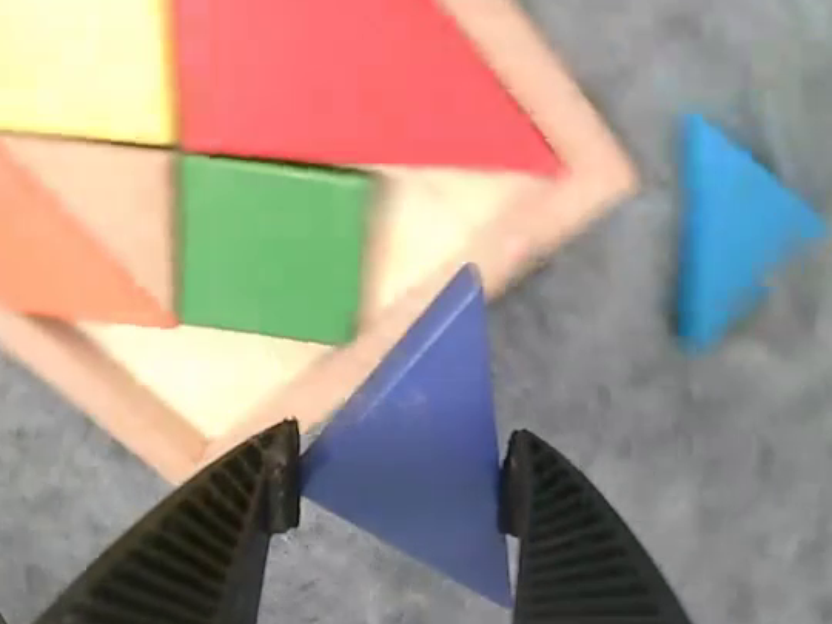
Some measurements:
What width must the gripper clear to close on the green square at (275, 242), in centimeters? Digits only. 3.7
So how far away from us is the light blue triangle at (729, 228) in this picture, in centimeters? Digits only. 13.9
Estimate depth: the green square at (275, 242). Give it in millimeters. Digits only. 140
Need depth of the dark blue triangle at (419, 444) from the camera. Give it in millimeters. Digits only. 118
